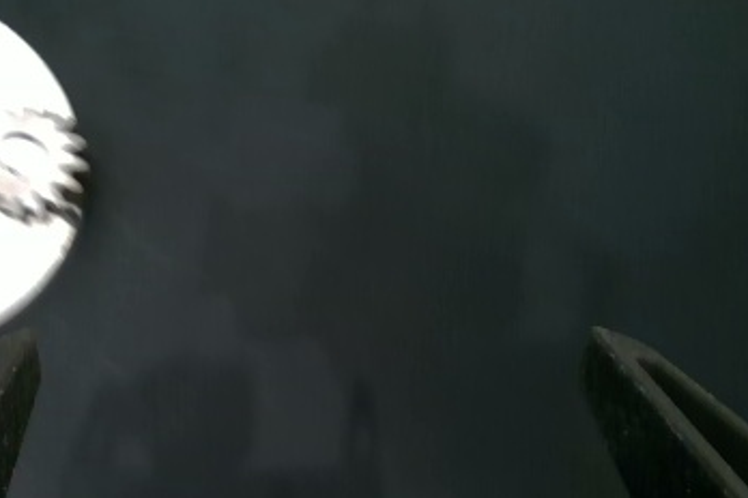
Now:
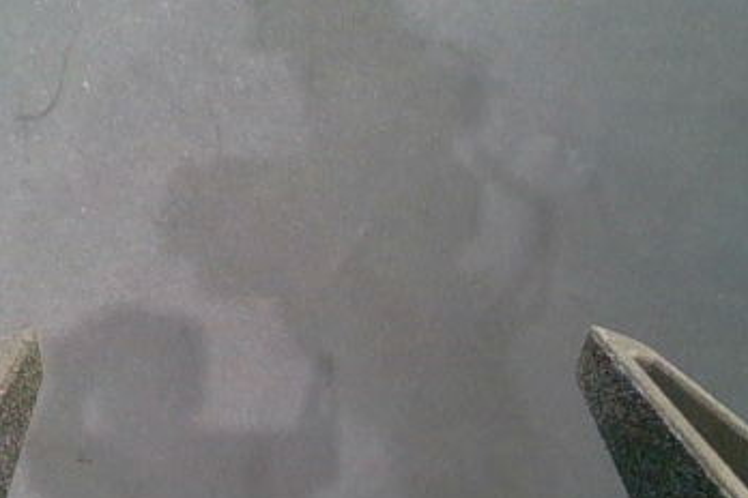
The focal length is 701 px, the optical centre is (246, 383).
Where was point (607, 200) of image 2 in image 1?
hidden
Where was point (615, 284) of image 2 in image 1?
out of view
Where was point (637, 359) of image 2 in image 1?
on the gripper
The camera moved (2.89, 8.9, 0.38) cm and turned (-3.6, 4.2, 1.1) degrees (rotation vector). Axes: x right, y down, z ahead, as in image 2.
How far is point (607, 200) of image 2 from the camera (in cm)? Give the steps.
Same point in image 1: hidden, so can't triangulate
Depth by eye: about 31.3 cm
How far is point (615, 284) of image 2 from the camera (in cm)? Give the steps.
Same point in image 1: out of view, so can't triangulate
Depth by eye: about 31.8 cm
